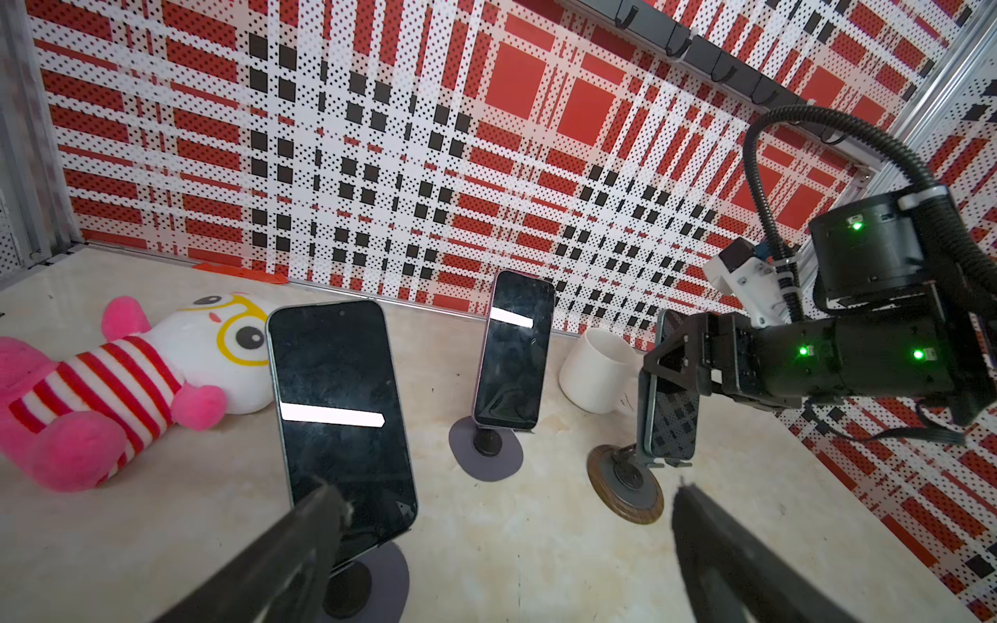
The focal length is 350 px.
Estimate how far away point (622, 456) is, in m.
0.419
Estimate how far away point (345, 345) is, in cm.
23.1
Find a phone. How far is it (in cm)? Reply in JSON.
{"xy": [344, 442], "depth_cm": 21.9}
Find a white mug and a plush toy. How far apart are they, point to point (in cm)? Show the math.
White mug: at (600, 364), depth ≈ 46.7 cm
Plush toy: at (140, 375), depth ≈ 25.8 cm
Gap across the image ≈ 39.6 cm
Depth gap = 46.7 - 25.8 = 20.9 cm
Total distance = sqrt(gap across the image^2 + depth gap^2) = sqrt(39.6^2 + 20.9^2) = 44.8 cm
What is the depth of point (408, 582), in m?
0.266
